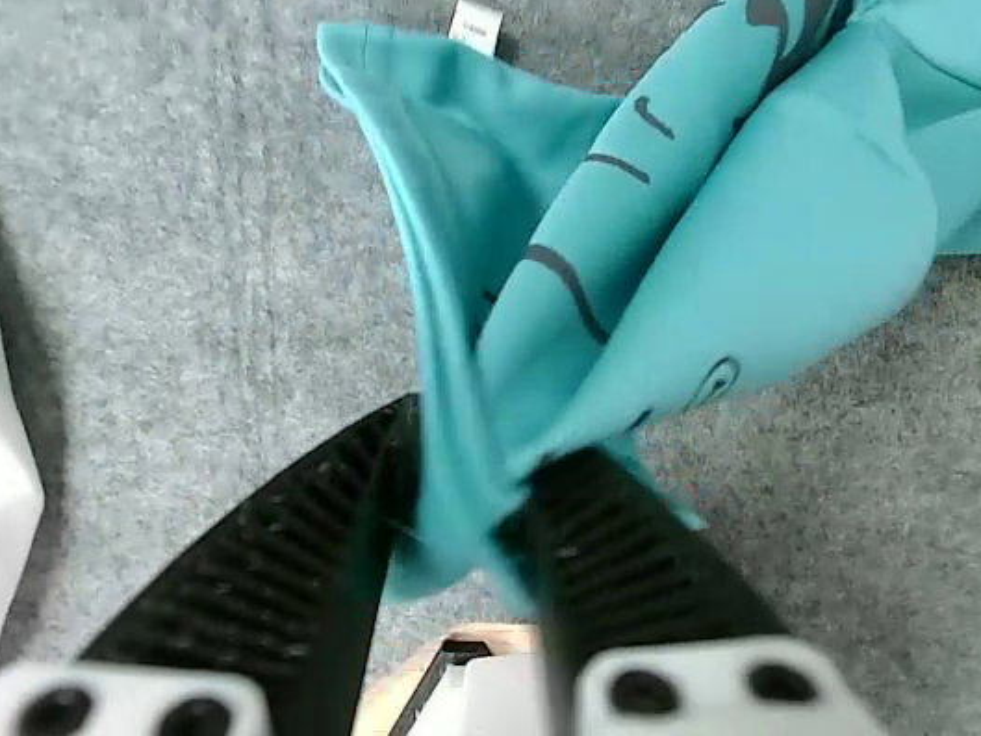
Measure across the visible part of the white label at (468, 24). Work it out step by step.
True size: about 1.4 cm
Opposite edges: (453, 19), (497, 34)
Size in the image = sqrt((497 - 453)^2 + (34 - 19)^2) = 46 px
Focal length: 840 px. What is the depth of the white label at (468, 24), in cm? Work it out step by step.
Depth = focal length * true size / size in the image = 840 * 1.4 / 46 = 25.6 cm
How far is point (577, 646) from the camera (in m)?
0.084
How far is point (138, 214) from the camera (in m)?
0.269
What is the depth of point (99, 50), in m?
0.262
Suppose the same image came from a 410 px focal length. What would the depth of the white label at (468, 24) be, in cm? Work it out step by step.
Depth = focal length * true size / size in the image = 410 * 1.4 / 46 = 12.5 cm
